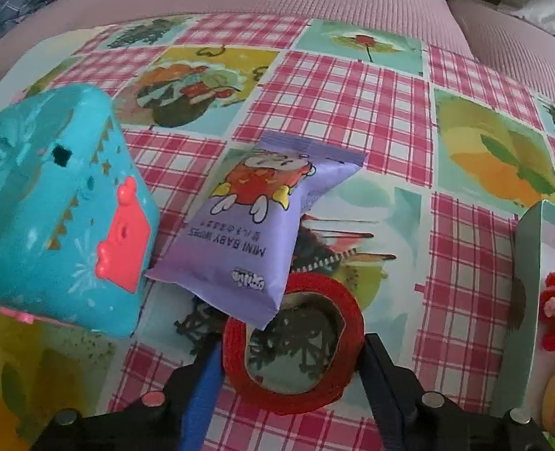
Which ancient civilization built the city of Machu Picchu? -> The Inca built Machu Picchu.
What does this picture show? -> It shows a gripper around a red ring on a patterned tablecloth, with a purple packet and a turquoise object nearby.
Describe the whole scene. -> A red ring-shaped object sits between dark gripper fingers on a table covered with a pink checked and fruit-patterned cloth. A purple packet with a cartoon character on it rests against the ring. A turquoise object with red details is on the left, and part of a pale container is at the right edge.
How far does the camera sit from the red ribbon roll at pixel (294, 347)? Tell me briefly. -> Close to 12.1 centimeters.
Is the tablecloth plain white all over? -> No, it is patterned.
